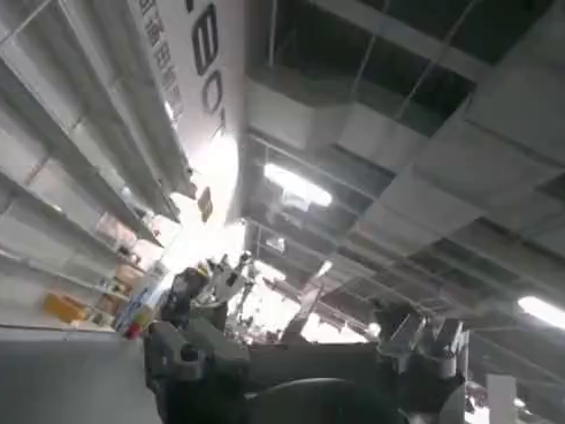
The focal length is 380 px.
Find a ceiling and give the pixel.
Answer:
(430, 138)

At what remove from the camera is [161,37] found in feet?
8.991

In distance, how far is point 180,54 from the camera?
10.112 ft

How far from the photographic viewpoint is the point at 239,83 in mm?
4627

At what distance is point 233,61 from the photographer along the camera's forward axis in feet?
13.463

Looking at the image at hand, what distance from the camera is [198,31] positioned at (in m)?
3.156
